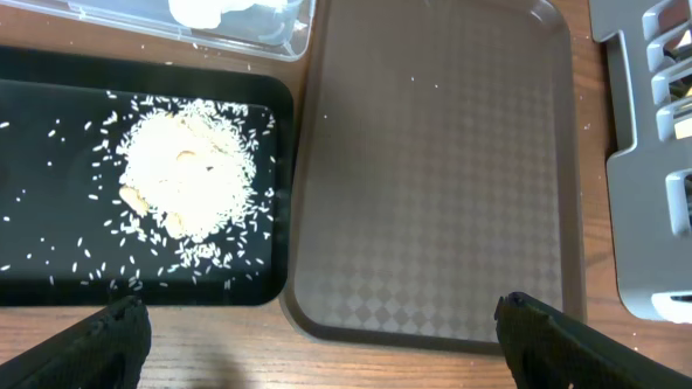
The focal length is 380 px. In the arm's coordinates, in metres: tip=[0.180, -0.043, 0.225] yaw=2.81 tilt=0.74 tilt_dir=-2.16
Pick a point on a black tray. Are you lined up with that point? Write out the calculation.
Black tray: at (30, 87)
Where the gripper would land, going straight down: (253, 289)
Error right in the image ≈ -0.193 m
Error up in the image ≈ 0.160 m
Image right, in the arm's axes = (cos(yaw), sin(yaw)) = (cos(2.81), sin(2.81)) = (-0.946, 0.326)
Image up, in the arm's axes = (-sin(yaw), cos(yaw)) = (-0.326, -0.946)
Move = error right × image right + error up × image up = -0.193 × (-0.946, 0.326) + 0.160 × (-0.326, -0.946) = (0.130, -0.214) m
Goal = tip + move = (0.180, -0.043) + (0.130, -0.214) = (0.310, -0.257) m
Distance to move = √(0.130² + (-0.214)²) = 0.250 m
Lined up (within 0.02 m)? 0.250 ≥ 0.02, so no
